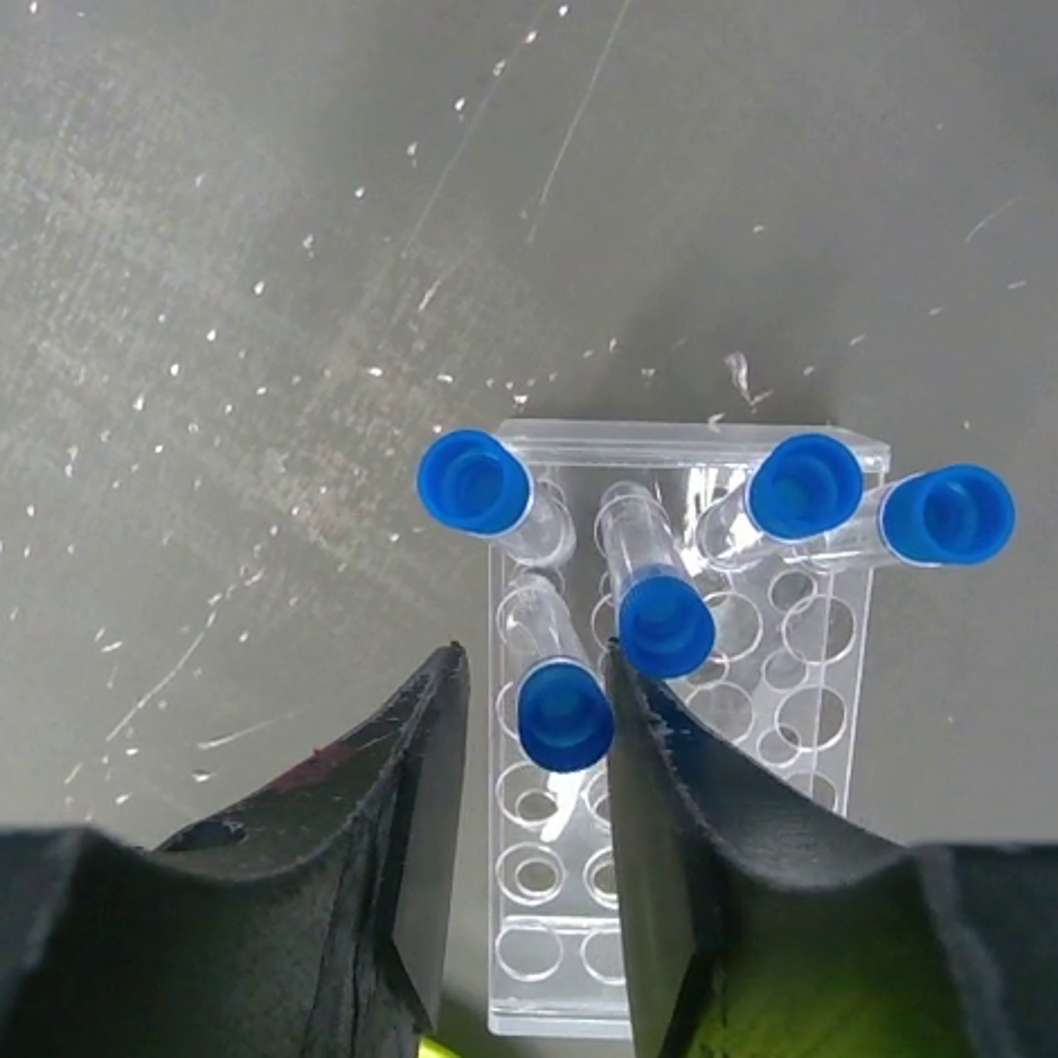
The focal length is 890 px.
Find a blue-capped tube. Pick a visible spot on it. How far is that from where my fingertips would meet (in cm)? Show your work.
Where the fingertips would meet: at (535, 667), depth ≈ 14.9 cm
Blue-capped tube: at (807, 489), depth ≈ 11.1 cm
Ahead = object depth − fingertip depth = 11.1 − 14.9 = -3.8 cm
Right of the fingertips ≈ 3.5 cm
Down from the fingertips ≈ -2.7 cm
Total distance = √(ahead² + right² + down²) = √((-3.8)² + 3.5² + (-2.7)²) = 5.8 cm
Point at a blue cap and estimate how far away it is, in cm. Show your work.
Pixel: (951, 516)
Edge pixels: (881, 514), (1014, 514)
Span in the image = 1014 − 881 = 133 px
Real span ≈ 1.6 cm
Distance from the camera = focal length × real span / span in the image = 890 × 1.6 / 133 = 10.7 cm
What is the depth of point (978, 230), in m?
0.186
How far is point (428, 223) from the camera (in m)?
0.190
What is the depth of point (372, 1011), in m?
0.062
